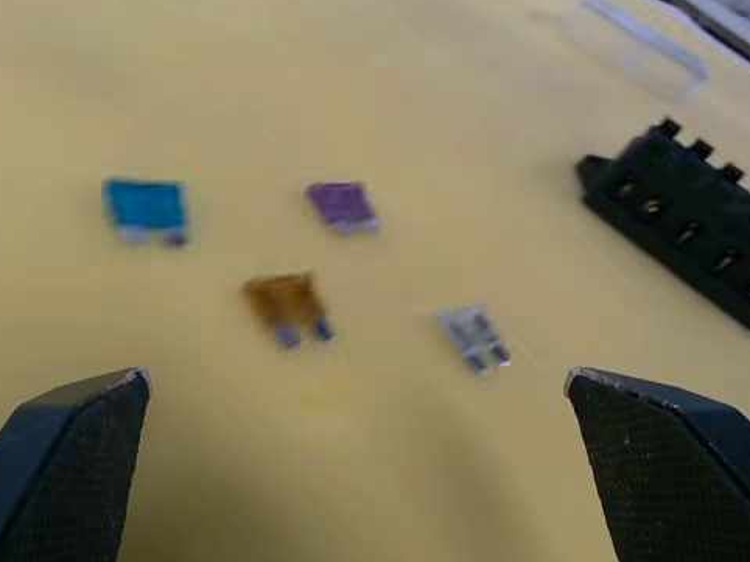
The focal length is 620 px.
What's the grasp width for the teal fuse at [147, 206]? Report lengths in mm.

approximately 20 mm

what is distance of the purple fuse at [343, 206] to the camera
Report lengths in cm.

approximately 19.0 cm

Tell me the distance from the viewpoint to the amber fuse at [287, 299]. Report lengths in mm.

approximately 155 mm

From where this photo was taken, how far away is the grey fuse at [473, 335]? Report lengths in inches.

approximately 6.8 in

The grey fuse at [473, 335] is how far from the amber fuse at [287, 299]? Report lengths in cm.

approximately 5.5 cm

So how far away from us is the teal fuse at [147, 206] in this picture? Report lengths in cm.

approximately 15.7 cm

